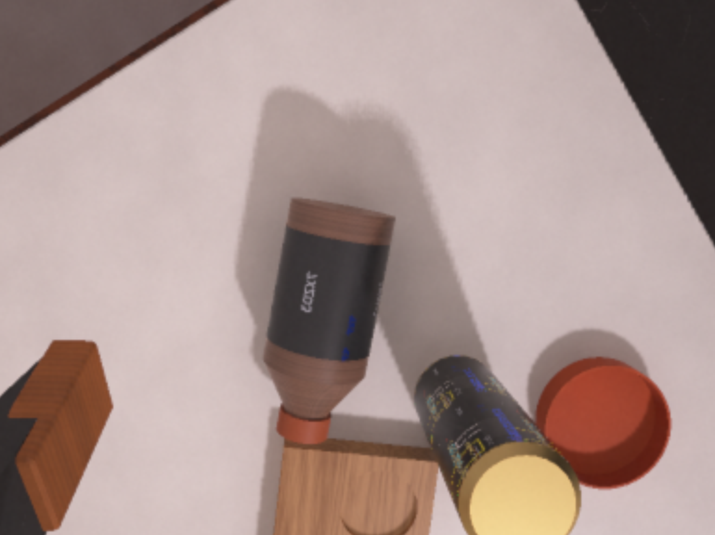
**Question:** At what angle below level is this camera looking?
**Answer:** 80°

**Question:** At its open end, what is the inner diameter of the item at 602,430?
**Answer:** 7cm

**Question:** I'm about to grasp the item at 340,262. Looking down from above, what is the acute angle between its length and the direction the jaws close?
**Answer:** 80°

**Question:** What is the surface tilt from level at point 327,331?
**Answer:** 4°

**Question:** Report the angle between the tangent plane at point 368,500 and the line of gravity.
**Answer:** 90°

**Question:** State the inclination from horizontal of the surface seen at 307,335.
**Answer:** 16°

